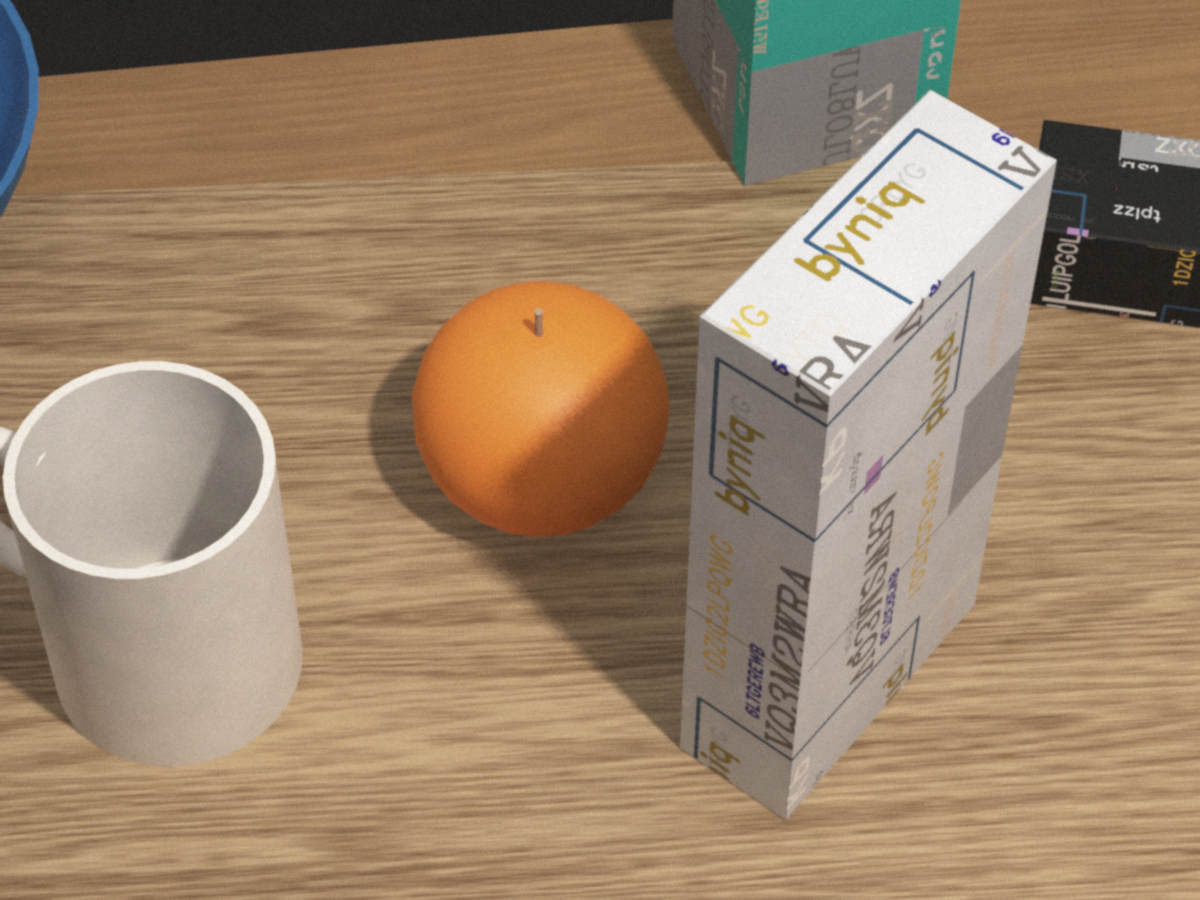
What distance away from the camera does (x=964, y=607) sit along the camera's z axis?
2.888ft

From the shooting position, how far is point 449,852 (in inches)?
32.97

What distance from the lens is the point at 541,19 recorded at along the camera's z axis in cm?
222.9

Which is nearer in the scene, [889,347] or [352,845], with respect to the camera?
[889,347]

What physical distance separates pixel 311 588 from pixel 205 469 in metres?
0.059

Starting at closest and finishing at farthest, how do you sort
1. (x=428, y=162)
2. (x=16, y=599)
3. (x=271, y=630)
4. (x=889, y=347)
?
1. (x=889, y=347)
2. (x=271, y=630)
3. (x=16, y=599)
4. (x=428, y=162)

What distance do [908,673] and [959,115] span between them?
197 millimetres

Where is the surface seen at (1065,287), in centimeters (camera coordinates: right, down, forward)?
(14.9, -5.2, 94.9)

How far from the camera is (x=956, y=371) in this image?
75.4 cm

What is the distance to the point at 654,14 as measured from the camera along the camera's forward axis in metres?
2.233

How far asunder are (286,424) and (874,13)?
22.8cm

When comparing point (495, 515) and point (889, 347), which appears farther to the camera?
point (495, 515)

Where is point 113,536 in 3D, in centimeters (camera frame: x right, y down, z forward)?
(-14.3, 2.5, 87.3)

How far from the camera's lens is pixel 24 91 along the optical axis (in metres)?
0.945

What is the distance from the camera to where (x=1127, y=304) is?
3.116ft

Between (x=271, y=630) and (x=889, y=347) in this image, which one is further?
(x=271, y=630)

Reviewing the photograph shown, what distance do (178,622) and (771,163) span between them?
290 mm

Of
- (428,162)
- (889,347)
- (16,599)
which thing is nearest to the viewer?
(889,347)

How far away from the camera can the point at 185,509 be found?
87.3 cm

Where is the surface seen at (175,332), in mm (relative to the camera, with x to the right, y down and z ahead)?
(-136, -38, 951)

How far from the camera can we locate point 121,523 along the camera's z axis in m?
0.871

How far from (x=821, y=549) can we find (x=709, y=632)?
69 millimetres

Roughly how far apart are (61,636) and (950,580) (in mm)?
252
